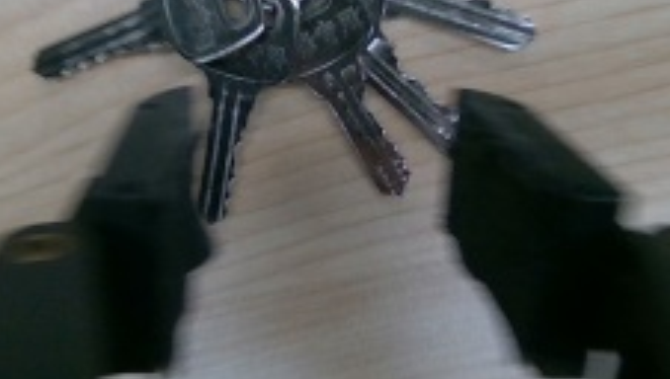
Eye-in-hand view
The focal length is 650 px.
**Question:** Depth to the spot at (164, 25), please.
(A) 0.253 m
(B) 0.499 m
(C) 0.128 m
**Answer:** (C)

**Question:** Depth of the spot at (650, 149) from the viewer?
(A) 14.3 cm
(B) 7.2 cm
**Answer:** (A)

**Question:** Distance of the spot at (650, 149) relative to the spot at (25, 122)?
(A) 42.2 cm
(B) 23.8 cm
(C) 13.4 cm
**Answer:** (C)

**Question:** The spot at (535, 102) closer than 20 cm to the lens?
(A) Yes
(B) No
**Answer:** (A)

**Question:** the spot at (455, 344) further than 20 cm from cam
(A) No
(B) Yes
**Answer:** (A)

